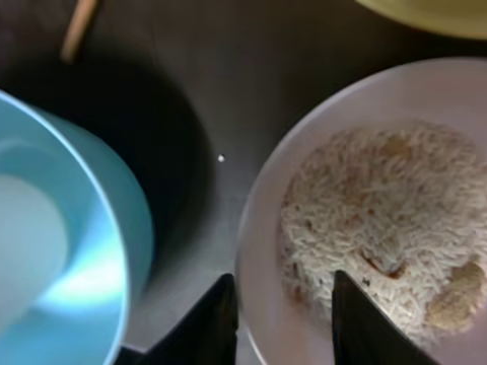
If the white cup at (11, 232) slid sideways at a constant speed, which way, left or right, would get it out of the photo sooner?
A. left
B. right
A
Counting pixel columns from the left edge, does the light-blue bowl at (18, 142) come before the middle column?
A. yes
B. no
A
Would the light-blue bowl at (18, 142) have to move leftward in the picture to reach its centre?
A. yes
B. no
B
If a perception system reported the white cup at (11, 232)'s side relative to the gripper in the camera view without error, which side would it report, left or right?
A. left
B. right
A
